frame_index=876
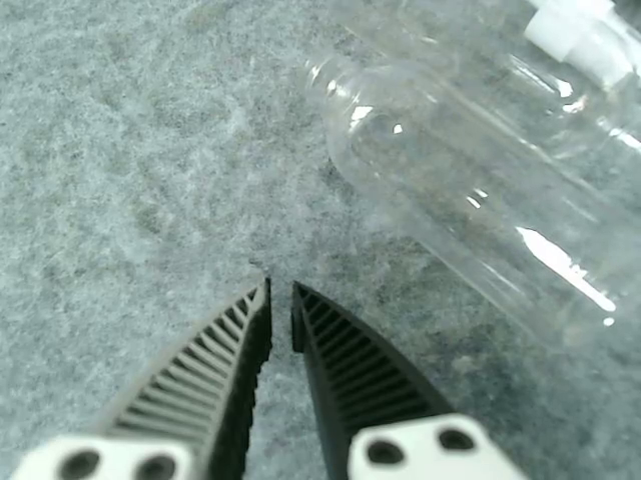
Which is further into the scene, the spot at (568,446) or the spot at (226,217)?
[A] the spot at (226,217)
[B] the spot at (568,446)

[A]

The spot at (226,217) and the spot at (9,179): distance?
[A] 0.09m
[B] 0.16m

[A]

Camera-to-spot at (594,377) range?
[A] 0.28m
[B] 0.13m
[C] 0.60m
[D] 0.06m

[B]

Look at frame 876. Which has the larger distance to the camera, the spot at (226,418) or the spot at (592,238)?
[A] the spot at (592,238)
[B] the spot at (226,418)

[A]

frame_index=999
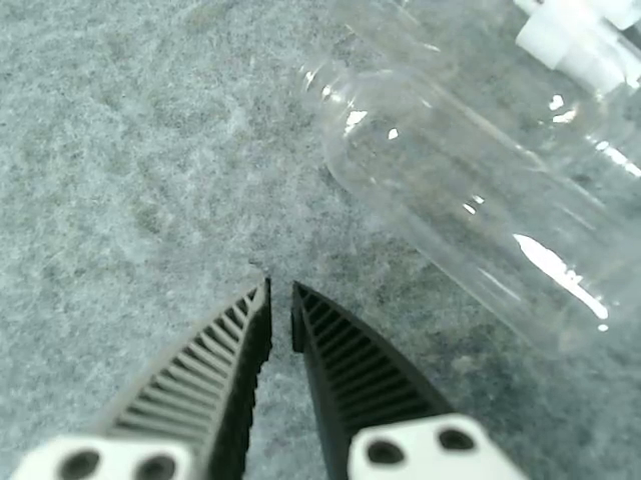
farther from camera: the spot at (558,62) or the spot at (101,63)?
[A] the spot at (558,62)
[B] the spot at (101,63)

[B]

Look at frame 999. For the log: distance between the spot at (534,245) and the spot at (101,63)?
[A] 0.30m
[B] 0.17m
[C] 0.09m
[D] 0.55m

[B]

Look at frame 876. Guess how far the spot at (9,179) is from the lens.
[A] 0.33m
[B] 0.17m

[B]

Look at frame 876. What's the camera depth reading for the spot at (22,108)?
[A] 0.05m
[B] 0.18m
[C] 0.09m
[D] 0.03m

[B]

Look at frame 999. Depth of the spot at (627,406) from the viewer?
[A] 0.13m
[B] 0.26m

[A]

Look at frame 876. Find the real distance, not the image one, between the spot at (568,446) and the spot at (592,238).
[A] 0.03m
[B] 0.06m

[B]

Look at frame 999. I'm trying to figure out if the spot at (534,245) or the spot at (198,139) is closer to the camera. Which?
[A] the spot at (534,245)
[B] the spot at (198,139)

[A]

